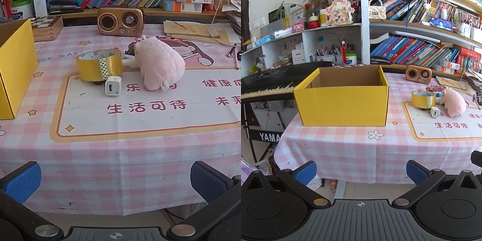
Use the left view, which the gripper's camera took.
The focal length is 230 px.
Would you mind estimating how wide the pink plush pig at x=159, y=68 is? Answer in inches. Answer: about 3 inches
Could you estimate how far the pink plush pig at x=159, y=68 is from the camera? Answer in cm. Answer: about 39 centimeters
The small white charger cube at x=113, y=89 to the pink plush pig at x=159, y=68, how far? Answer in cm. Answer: about 9 centimeters
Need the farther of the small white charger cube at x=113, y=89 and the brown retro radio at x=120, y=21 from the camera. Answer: the brown retro radio
